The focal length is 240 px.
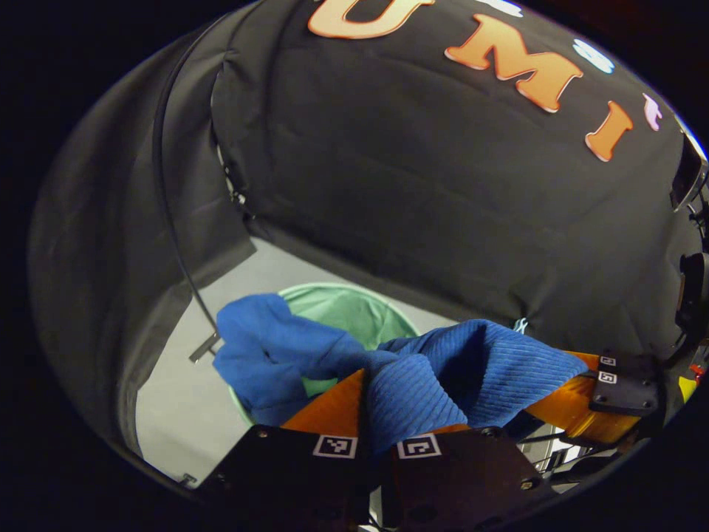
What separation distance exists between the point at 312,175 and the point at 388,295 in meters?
0.692

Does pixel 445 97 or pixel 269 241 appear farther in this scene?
pixel 269 241

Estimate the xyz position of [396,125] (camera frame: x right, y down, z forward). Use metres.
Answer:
(0.105, -0.443, 0.543)

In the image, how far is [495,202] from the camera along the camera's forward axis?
65.1 cm

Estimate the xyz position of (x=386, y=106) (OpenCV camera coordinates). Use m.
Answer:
(0.073, -0.490, 0.496)

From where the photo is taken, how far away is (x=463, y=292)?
101.1cm

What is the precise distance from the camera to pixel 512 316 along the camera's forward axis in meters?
0.950

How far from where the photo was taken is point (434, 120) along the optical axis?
1.631 ft

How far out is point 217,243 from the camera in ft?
2.818

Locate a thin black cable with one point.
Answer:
(173, 236)

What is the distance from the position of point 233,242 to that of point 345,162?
61.4 cm

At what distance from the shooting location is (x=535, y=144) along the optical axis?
44.4 cm

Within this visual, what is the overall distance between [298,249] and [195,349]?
2.148 ft

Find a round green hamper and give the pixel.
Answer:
(349,307)

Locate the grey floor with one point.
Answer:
(179, 414)

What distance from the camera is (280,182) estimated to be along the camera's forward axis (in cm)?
78.3

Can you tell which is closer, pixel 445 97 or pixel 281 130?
pixel 445 97

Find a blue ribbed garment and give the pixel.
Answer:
(423, 376)

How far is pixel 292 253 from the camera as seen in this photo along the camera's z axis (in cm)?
105.0

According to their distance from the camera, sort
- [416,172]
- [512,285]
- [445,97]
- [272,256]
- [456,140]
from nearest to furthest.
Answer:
1. [445,97]
2. [456,140]
3. [416,172]
4. [512,285]
5. [272,256]

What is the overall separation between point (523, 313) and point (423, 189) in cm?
82.3
